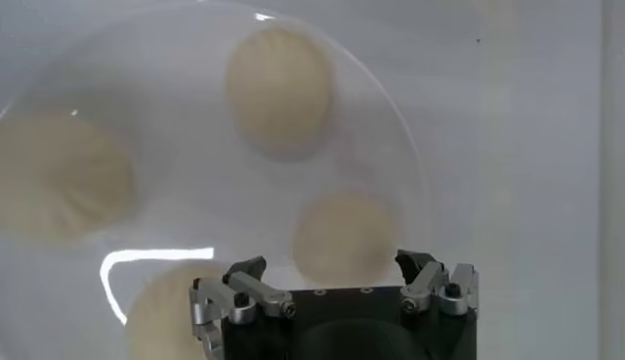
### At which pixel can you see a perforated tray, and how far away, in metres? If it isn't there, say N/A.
N/A

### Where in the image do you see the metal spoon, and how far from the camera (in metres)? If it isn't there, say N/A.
N/A

